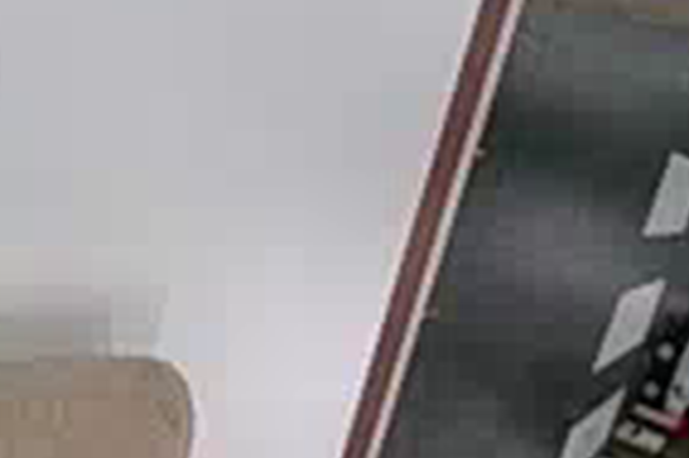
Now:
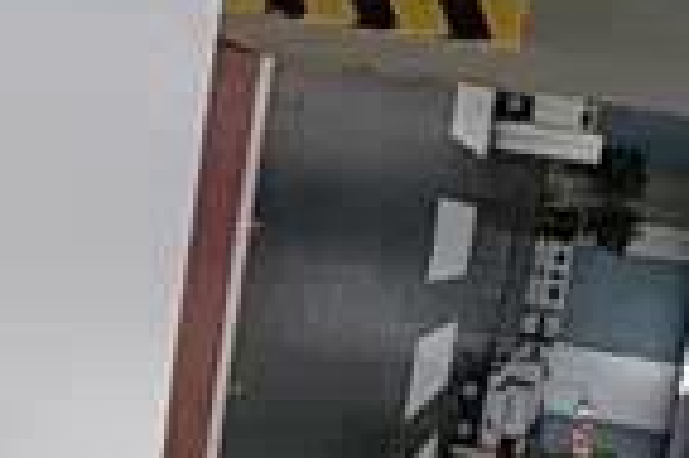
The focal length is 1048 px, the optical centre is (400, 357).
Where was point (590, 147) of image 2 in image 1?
out of view
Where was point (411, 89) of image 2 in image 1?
[661, 34]
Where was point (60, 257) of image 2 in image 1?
[296, 194]
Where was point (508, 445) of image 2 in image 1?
out of view
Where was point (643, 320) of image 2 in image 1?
out of view
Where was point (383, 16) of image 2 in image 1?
out of view
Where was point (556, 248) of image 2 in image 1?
out of view
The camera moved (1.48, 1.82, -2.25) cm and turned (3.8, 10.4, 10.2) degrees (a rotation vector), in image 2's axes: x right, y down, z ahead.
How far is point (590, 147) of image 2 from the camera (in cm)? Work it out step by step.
In image 1: out of view, so can't triangulate
Estimated depth ≈ 889.6 cm
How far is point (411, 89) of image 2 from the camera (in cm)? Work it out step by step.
In image 1: (661, 34)
Lens distortion: small
Without the rotation = (661, 34) rotated by (-3.8, -10.4, -10.2) degrees = (411, 92)
Parallax in y = 92 − 89 = 3 px, too small to triangulate
Estimated depth ≈ 529.5 cm
